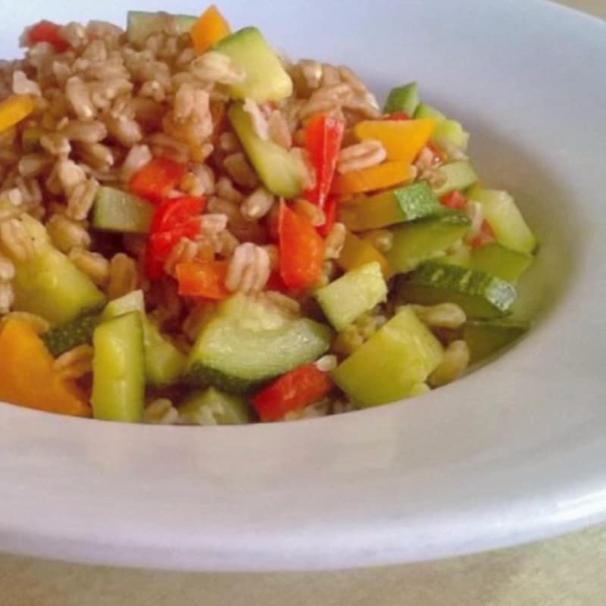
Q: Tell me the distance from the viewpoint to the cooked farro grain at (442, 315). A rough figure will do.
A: 28 cm.
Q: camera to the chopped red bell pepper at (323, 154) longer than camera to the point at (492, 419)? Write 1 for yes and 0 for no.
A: 1
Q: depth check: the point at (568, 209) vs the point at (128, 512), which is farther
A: The point at (568, 209).
